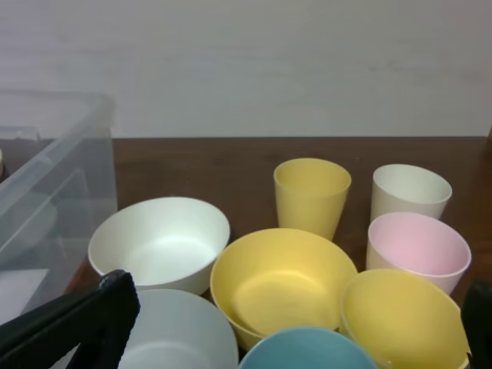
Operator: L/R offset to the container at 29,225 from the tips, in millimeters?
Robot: left by 191
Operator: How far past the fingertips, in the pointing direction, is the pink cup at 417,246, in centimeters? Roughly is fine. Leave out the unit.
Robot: 18
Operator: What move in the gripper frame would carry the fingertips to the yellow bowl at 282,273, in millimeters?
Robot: left by 13, down by 152, forward by 193
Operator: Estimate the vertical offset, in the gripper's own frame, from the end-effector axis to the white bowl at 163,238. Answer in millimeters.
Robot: down by 134
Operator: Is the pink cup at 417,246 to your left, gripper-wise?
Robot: no
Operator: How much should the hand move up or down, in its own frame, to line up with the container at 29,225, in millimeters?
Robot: down by 60
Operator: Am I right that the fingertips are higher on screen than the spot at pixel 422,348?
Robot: yes
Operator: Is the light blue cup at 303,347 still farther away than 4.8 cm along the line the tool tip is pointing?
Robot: yes
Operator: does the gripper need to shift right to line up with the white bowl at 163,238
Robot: no
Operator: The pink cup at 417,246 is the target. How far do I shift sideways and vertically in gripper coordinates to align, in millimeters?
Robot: right by 110, down by 112
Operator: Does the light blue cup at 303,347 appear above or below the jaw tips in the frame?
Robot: below
